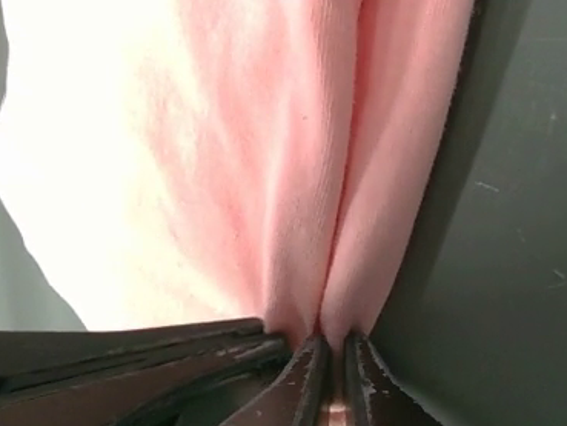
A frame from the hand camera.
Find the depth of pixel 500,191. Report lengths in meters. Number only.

0.110

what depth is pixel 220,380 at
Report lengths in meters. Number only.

0.122

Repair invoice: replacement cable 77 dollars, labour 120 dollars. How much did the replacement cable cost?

77 dollars

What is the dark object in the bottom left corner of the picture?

Part of the gripper

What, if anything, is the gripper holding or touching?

It is pinching a gathered piece of pink fabric.

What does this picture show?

A close-up of pink fabric bunched together at the dark jaws of a gripper, above a dark, scuffed surface.

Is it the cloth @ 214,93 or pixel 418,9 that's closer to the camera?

pixel 418,9

